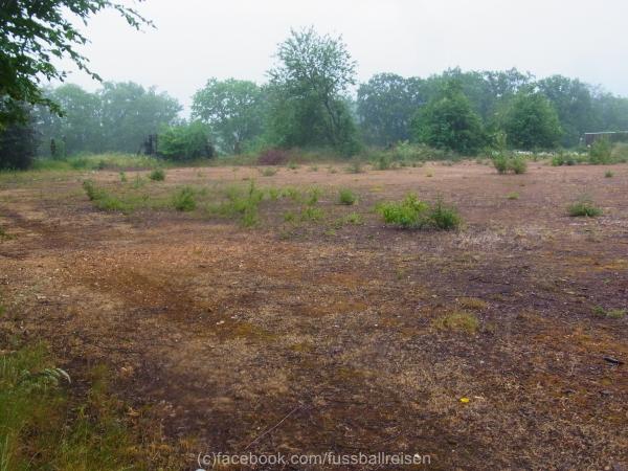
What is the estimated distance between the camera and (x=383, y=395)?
2.93 meters

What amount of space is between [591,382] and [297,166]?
80.4ft

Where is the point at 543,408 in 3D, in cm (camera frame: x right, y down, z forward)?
(119, 90, 274)

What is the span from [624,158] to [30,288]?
975 inches

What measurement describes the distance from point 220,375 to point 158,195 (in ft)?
35.1

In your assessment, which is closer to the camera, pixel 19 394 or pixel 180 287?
pixel 19 394

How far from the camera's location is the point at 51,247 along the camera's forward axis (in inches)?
271

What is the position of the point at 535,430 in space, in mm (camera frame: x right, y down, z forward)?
(1070, 943, 2553)

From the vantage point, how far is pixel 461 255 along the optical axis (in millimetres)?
5961

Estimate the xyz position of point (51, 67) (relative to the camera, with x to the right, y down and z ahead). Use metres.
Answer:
(-2.51, -1.61, 5.07)

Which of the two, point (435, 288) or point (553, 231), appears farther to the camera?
point (553, 231)

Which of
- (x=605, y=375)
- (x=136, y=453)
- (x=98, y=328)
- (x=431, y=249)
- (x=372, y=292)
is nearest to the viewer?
(x=136, y=453)

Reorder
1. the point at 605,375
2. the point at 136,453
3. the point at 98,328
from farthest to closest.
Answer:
the point at 98,328 > the point at 605,375 > the point at 136,453

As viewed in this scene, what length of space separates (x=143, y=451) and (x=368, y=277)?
3.13 metres

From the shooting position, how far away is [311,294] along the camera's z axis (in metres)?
4.73

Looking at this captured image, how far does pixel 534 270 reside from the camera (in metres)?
5.22

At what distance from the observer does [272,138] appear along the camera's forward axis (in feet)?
126

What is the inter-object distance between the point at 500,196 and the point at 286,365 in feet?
30.4

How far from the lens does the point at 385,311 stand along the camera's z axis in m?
4.23

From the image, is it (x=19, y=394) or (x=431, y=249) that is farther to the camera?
(x=431, y=249)

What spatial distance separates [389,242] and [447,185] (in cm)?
807

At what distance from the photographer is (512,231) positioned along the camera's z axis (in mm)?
7227

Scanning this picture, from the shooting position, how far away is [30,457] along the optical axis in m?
2.35
